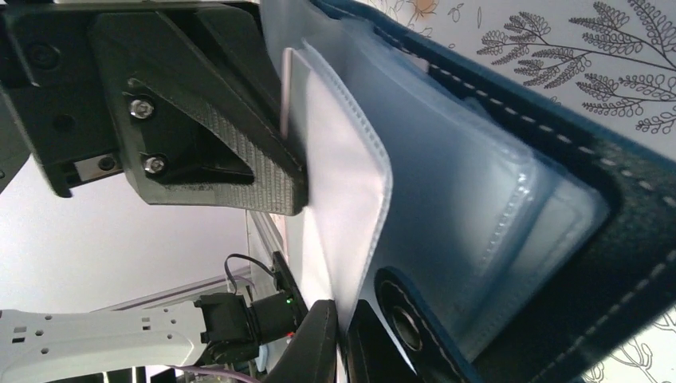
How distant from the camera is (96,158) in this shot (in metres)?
0.13

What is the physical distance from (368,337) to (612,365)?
124 millimetres

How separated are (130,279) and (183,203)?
735 mm

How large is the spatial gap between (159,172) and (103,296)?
761mm

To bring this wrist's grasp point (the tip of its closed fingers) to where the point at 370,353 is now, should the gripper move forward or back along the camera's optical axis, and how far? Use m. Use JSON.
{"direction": "back", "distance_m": 0.033}

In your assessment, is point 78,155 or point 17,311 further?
point 17,311

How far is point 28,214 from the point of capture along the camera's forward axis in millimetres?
558

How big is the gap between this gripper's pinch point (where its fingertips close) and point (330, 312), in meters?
0.01

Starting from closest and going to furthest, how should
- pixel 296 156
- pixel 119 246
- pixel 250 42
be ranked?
1. pixel 296 156
2. pixel 250 42
3. pixel 119 246

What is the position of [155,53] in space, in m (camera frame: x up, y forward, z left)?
(0.040, 0.095, 0.052)

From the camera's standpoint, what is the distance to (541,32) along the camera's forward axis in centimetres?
13.0

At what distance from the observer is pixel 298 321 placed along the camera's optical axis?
0.48m

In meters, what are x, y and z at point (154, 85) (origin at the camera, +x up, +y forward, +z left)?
(0.032, 0.099, 0.054)

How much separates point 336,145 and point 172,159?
0.246 ft

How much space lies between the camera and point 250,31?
0.12 metres

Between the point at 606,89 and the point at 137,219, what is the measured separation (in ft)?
2.38

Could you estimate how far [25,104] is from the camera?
104 millimetres

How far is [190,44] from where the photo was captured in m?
0.10

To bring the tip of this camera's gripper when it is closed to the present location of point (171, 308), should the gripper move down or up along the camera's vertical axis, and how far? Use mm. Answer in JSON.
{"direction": "down", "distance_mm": 105}

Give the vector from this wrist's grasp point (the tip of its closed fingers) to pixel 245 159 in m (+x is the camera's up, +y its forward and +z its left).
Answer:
(0.044, 0.001, 0.028)

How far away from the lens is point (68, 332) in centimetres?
33.8

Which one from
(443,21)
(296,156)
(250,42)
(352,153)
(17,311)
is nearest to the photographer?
(352,153)

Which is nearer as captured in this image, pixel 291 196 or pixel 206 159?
pixel 291 196

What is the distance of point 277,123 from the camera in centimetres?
9.9

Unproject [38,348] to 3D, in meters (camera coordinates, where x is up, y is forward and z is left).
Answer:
(-0.144, 0.318, 0.282)

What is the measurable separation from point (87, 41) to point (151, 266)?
73.3 cm

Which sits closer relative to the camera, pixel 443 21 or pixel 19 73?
pixel 19 73
